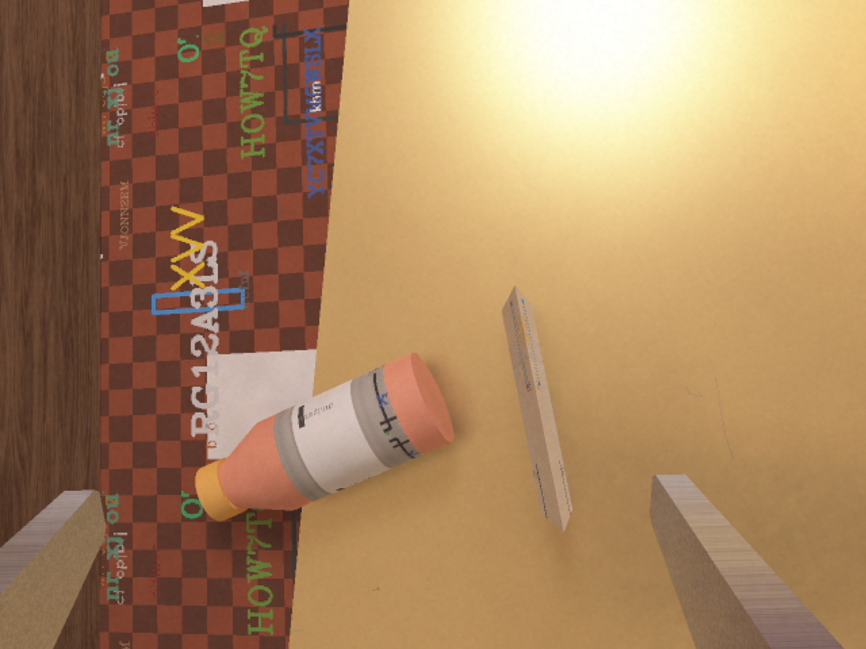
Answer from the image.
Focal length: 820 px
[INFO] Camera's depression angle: 77 degrees
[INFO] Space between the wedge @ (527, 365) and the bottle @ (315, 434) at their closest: 3.6 centimeters
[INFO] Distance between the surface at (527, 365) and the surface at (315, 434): 10.9 centimeters
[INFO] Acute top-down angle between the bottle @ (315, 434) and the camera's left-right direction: 23 degrees
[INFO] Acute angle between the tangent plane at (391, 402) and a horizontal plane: 8 degrees
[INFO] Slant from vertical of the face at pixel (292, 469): 73 degrees
